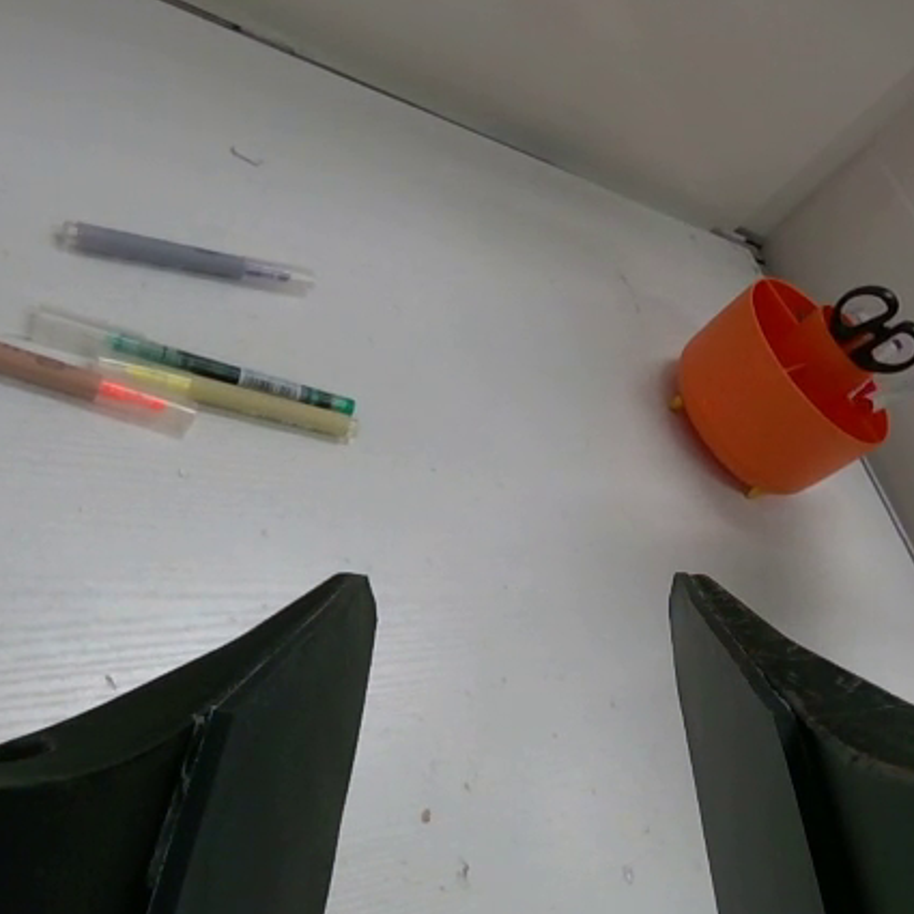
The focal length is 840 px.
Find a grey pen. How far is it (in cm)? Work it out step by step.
Location: (84, 237)
Edges: (59, 232), (309, 284)
Size in the image = sqrt((309 - 59)^2 + (284 - 232)^2) = 255 px
Real size: about 12.1 cm
Distance = focal length * real size / size in the image = 840 * 12.1 / 255 = 39.9 cm
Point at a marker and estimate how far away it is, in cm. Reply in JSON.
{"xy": [61, 330], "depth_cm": 34.5}
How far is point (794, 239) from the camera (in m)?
0.95
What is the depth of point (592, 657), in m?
0.45
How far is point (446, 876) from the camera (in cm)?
33.2
